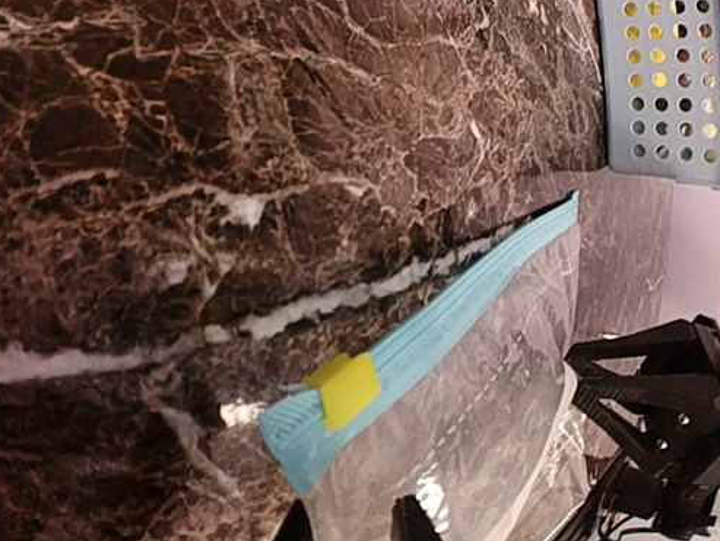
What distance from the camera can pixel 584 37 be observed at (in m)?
0.25

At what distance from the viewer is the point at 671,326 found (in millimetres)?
254

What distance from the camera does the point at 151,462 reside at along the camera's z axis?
86mm

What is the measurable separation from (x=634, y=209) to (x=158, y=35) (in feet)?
1.38

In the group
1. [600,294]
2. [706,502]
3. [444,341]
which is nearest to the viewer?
[444,341]

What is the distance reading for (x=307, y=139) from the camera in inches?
4.18

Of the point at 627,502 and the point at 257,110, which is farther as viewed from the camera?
the point at 627,502

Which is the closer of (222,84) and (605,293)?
(222,84)

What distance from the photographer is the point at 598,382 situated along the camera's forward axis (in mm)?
238

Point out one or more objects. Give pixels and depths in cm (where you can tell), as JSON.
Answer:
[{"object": "zipper", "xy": [431, 338], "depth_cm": 15.2}, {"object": "yellow slider", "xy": [343, 389]}]

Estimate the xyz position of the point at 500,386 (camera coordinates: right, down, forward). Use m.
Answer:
(0.058, 0.048, 0.200)

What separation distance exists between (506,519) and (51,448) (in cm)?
23.1

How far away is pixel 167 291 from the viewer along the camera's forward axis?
0.09 metres

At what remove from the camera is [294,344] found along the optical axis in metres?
0.11

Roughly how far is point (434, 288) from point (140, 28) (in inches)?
4.34

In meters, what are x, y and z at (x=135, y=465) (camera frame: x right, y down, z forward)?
(-0.042, 0.037, 0.084)

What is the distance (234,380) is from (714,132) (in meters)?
0.29

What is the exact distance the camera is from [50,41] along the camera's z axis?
6.2cm
